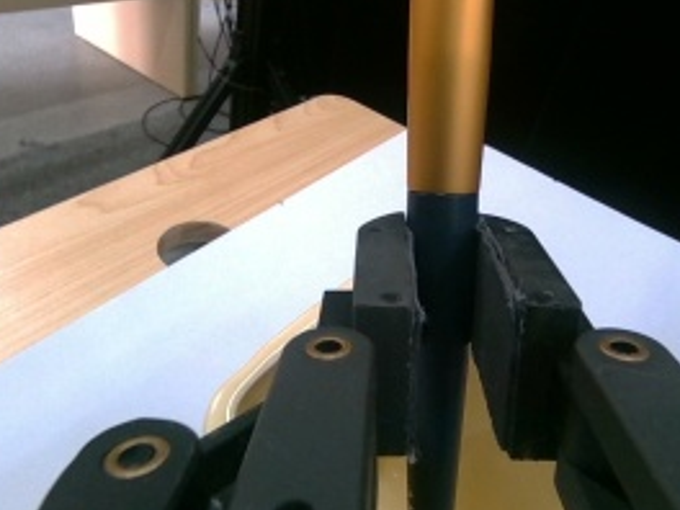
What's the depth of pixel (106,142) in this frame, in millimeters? 1528mm
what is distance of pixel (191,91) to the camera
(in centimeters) 174.8cm
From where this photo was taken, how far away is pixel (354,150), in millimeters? 460mm
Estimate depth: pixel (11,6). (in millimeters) 1273mm
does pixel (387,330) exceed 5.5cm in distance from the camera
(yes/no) yes
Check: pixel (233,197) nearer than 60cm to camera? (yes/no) yes
